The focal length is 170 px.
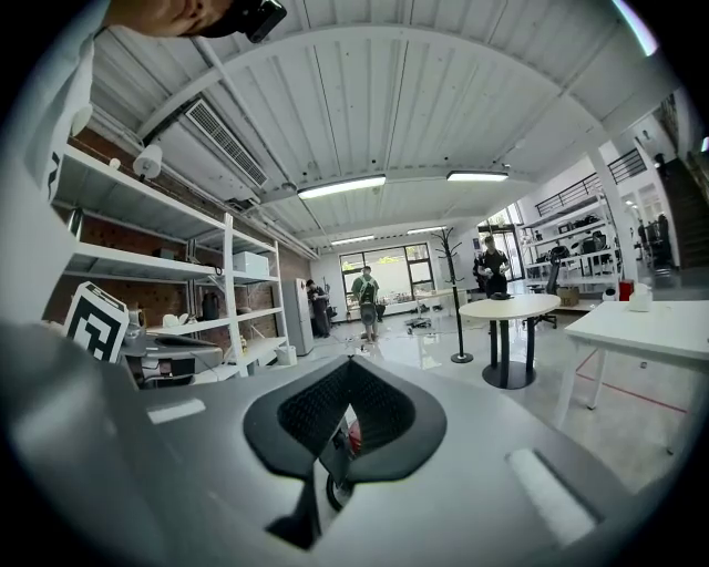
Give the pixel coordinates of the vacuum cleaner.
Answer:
(349, 435)

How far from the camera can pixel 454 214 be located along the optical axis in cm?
395.8

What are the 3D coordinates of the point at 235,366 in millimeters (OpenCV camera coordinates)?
(-1000, 741, 1140)

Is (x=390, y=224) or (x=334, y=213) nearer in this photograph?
(x=334, y=213)

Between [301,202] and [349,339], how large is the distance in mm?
3044

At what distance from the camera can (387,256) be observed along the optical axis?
5.389 m

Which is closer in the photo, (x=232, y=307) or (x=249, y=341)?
(x=232, y=307)

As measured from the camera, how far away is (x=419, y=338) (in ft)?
9.828

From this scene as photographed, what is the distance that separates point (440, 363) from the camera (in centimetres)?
184.1

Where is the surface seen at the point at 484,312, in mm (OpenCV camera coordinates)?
(1097, 290, 1179)

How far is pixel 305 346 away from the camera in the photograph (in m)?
2.920

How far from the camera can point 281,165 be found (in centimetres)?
164.8

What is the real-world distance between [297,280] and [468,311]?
2726 millimetres

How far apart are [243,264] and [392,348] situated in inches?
101.90

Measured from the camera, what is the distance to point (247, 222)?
2453mm

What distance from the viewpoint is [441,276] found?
5165mm

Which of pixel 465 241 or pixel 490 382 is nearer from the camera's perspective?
pixel 490 382

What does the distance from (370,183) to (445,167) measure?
1.425m
